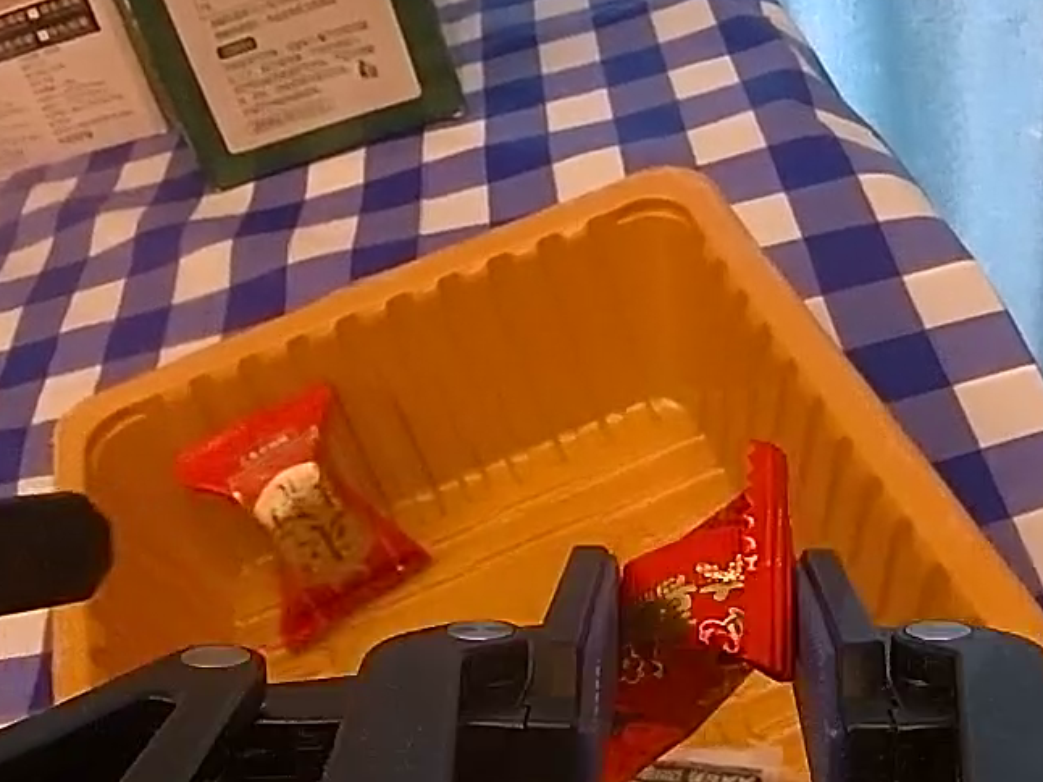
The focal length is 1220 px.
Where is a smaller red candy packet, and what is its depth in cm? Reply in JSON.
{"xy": [280, 466], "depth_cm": 32.8}
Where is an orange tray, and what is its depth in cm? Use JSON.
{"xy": [565, 378], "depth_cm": 37.7}
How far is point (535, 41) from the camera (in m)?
0.583
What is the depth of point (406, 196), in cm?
49.5
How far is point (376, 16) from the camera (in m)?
0.499
